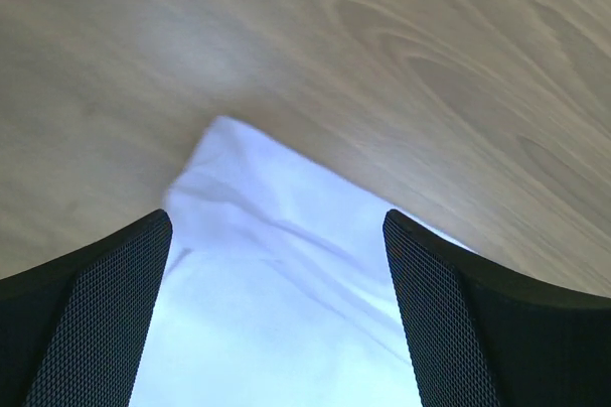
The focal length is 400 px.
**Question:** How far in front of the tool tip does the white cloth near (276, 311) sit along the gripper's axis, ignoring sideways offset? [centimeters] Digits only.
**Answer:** 1.3

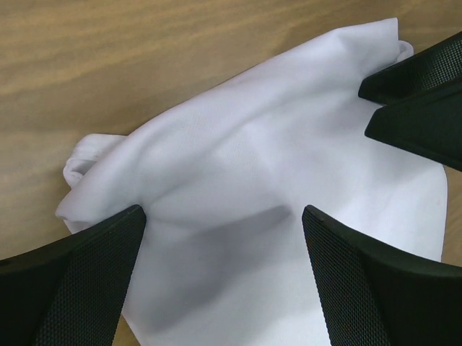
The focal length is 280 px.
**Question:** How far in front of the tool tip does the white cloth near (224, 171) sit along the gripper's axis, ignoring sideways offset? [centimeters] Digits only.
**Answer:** 1.9

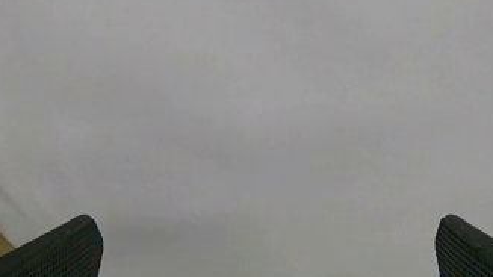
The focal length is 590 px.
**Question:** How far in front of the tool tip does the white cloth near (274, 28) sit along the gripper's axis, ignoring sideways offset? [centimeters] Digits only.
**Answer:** 12.1

